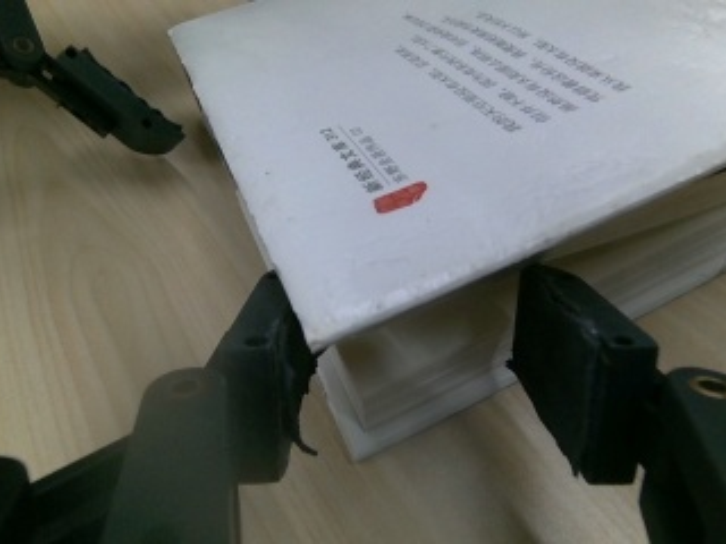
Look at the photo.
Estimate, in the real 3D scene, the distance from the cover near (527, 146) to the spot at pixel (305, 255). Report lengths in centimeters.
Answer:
About 4.3 cm.
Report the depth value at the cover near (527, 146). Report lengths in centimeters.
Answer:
About 8.4 cm.
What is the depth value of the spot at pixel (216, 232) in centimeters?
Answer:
About 16.1 cm.
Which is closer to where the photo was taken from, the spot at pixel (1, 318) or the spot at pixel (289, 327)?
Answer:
The spot at pixel (289, 327).
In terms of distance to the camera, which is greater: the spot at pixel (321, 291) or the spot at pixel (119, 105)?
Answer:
The spot at pixel (119, 105).
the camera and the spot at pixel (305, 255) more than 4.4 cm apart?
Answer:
Yes.
